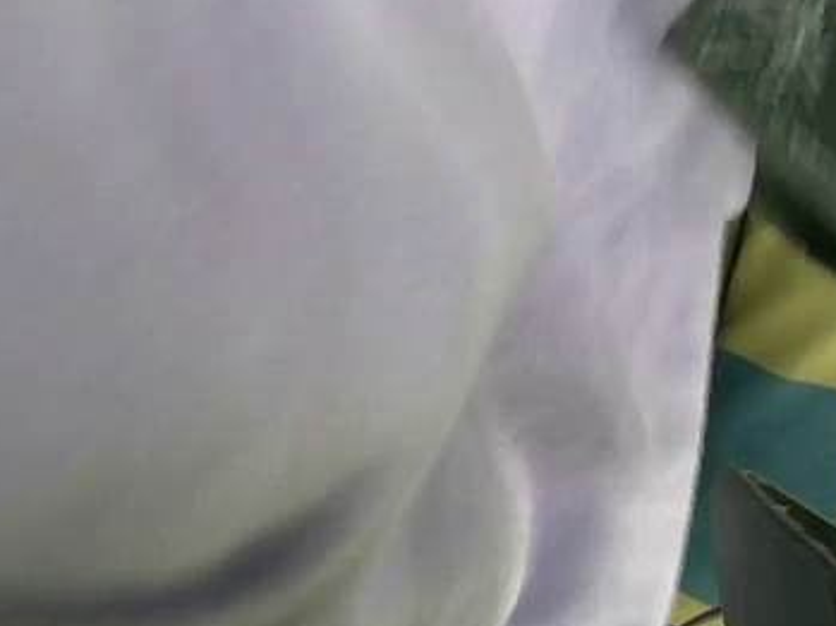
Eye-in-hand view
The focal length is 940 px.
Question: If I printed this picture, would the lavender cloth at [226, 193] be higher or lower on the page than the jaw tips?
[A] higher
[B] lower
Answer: A

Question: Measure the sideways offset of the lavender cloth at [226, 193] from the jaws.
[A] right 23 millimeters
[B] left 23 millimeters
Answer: B

